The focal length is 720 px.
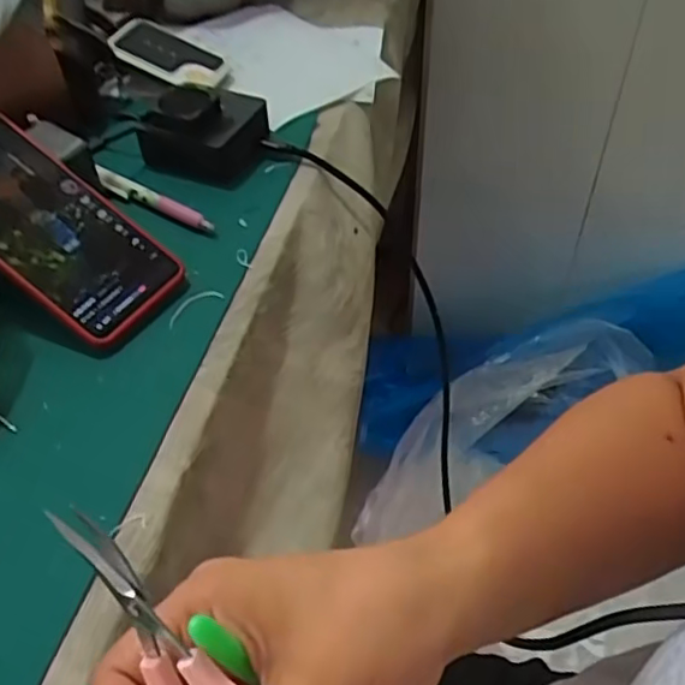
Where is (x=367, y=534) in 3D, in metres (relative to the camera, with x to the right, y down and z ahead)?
(0.035, 0.275, 1.030)

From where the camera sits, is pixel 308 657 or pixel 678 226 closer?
pixel 308 657

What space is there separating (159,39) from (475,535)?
1.723 feet

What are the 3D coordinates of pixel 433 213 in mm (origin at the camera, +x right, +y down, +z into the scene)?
(160, -228, 1266)

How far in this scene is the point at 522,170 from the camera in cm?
118.3

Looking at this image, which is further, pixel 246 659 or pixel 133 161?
pixel 133 161

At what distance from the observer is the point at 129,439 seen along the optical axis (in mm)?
385

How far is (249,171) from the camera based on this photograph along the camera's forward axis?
53.1 cm

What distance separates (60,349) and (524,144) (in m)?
0.900

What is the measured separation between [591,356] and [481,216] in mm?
457

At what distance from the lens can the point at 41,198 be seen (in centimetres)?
44.4

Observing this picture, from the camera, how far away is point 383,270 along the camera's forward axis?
52.85 inches

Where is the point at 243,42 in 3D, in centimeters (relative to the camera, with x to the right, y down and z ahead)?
(-8.9, -26.8, 64.2)

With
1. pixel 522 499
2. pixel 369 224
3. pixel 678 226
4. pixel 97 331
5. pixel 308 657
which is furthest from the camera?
pixel 678 226

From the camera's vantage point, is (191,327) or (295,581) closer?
(295,581)

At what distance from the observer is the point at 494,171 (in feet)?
3.855

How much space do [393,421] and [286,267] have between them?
2.130ft

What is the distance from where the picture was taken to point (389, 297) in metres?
1.370

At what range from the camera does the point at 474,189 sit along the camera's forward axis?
1212 mm

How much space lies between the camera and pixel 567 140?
44.35 inches

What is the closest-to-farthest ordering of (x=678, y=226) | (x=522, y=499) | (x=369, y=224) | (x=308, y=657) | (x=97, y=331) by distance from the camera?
(x=308, y=657) → (x=522, y=499) → (x=97, y=331) → (x=369, y=224) → (x=678, y=226)

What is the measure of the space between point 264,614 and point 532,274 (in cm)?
127.4

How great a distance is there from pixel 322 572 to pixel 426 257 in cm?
117.6
